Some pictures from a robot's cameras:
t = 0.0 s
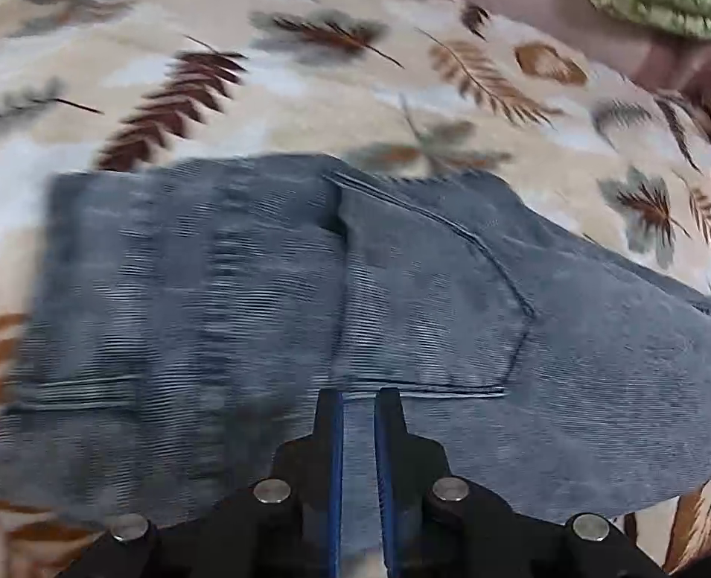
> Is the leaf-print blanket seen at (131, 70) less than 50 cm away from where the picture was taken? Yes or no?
yes
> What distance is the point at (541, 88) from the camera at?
~48.4 cm
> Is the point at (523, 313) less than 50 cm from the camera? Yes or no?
yes
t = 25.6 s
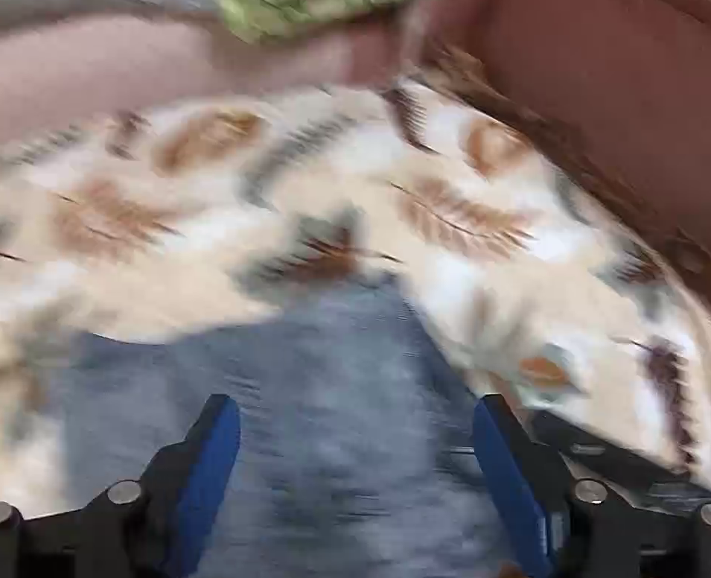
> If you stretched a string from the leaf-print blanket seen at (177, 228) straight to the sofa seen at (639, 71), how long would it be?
~63.1 cm
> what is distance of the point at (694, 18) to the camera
~39.1 cm
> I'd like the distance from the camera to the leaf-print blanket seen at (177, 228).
~42.5 cm
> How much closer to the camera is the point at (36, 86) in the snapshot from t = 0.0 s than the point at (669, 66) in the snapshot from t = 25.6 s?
19.6 cm
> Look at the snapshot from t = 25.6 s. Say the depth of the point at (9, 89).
~46.3 cm
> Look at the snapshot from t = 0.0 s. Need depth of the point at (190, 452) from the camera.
~15.4 cm
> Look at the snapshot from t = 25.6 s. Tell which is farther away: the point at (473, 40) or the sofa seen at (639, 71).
the point at (473, 40)
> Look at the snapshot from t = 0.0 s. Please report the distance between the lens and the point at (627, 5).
~50.6 cm
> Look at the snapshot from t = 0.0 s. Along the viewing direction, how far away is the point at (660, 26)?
~53.5 cm
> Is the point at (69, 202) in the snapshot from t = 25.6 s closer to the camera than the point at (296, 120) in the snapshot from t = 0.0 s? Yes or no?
no
